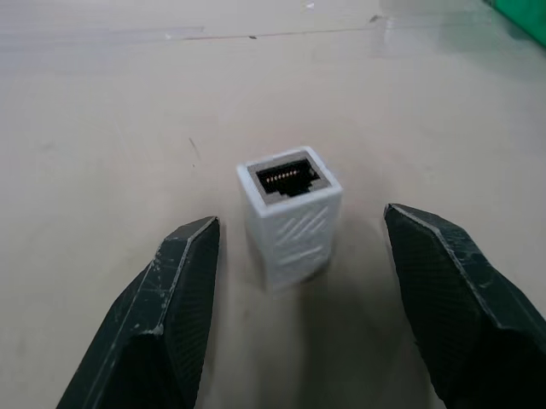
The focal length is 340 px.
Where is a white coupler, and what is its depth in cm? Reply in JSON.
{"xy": [289, 221], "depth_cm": 8.3}
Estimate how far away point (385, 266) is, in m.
0.101
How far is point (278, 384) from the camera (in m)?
0.082
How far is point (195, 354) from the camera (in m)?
0.071
